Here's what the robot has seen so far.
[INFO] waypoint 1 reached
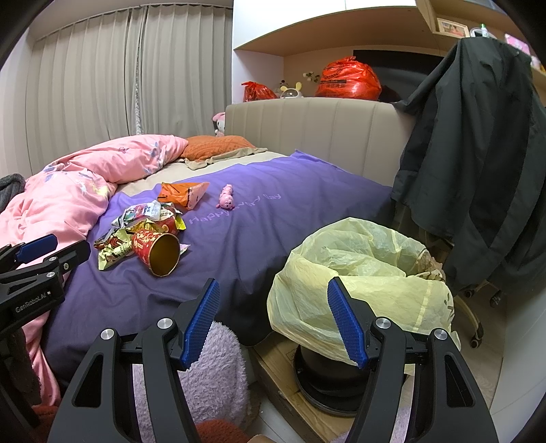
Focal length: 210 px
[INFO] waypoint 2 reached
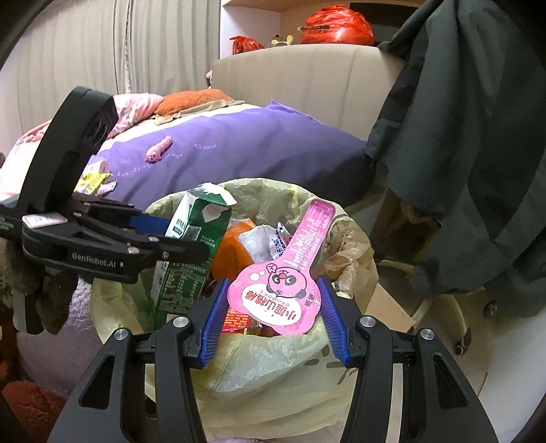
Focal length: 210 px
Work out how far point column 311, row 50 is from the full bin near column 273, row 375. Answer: About 36.2 in.
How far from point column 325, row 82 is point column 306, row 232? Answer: I'd say 28.7 in.
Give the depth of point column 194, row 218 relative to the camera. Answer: It's about 6.1 in away.
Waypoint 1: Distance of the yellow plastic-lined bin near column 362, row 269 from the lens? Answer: The yellow plastic-lined bin near column 362, row 269 sits about 9.6 in away.
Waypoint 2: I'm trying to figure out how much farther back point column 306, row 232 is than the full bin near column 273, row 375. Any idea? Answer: Approximately 2.3 in.
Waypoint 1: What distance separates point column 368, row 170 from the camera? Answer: Somewhere near 30.5 in.
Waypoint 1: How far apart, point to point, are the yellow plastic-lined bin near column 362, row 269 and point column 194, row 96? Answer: About 97.3 in apart.
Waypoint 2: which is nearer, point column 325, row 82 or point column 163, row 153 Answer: Point column 163, row 153 is in front.
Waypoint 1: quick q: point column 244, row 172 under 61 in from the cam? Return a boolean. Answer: True
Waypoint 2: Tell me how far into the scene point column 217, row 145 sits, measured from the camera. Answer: Close to 18.4 in.
